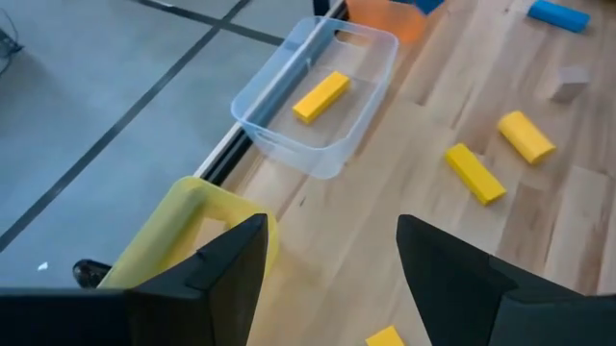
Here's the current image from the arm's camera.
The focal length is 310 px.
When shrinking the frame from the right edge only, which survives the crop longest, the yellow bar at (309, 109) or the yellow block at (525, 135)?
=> the yellow bar
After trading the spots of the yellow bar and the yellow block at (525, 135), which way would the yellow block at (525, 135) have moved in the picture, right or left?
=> left
